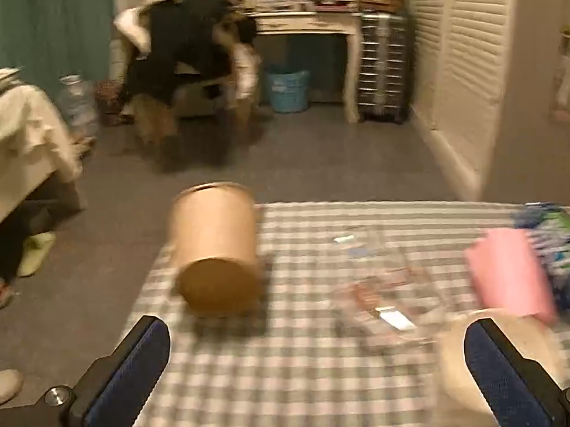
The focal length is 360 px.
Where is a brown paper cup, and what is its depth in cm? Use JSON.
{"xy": [216, 263], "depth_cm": 25.2}
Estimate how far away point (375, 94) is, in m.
2.080
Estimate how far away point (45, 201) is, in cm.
129.9
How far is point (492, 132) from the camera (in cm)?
106.3
